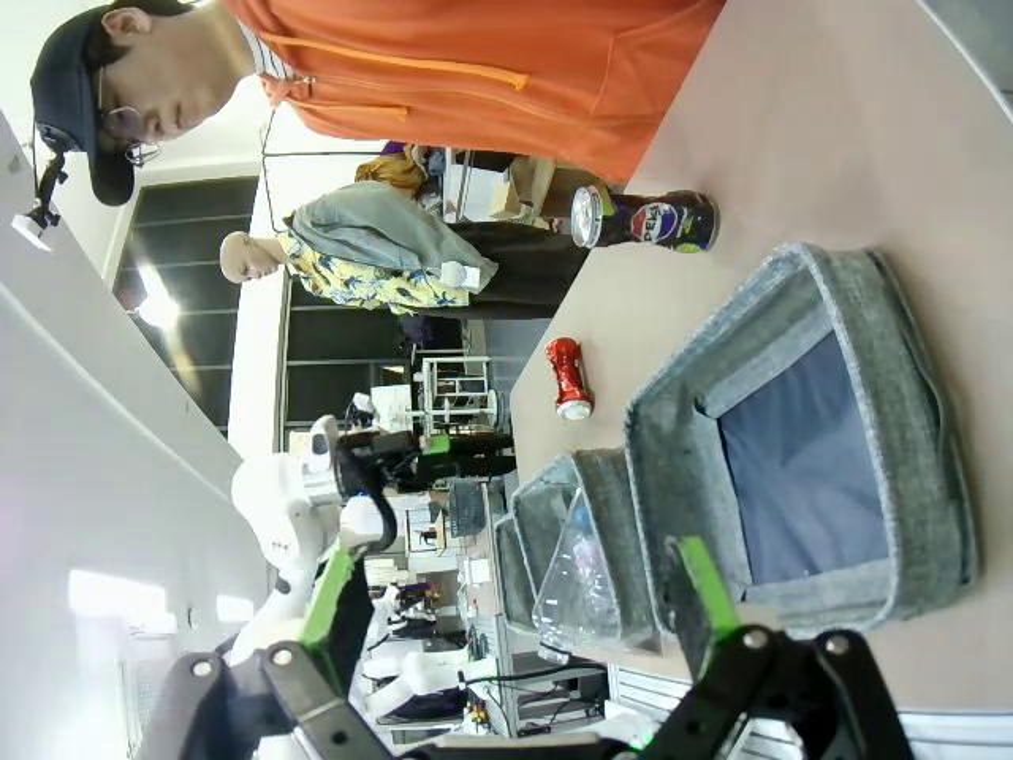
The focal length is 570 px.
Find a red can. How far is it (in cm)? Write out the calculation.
Position in the image: (575, 404)
Opposite edges: (562, 337), (576, 418)
Size in the image = √((576 − 562)² + (418 − 337)²) = 82 px
True size ≈ 12.8 cm
Distance from the camera = focal length × true size ÷ size in the image = 570 × 12.8 ÷ 82 = 89.0 cm
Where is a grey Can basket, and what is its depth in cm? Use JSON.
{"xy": [923, 526], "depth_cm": 22.8}
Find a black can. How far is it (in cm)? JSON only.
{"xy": [676, 220], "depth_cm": 49.4}
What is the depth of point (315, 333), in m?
5.681
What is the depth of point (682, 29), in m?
0.492
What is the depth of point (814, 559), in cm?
37.4
